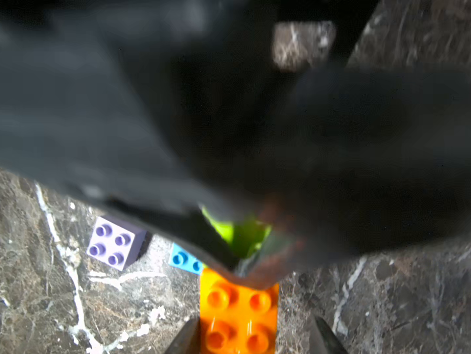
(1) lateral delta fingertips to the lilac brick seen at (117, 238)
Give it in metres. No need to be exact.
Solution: 0.11 m left
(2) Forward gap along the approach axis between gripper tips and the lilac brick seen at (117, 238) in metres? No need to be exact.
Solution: 0.08 m
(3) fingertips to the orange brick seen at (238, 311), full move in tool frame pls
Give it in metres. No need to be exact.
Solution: 0.01 m left, then 0.01 m up, then 0.00 m back
